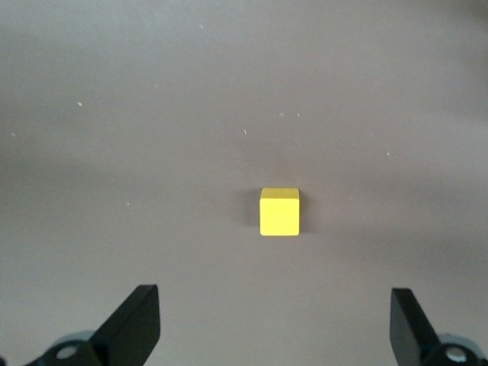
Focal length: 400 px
[INFO] axial distance tip to the yellow block: 332 mm
[INFO] L/R of the yellow block w.r.t. gripper: left
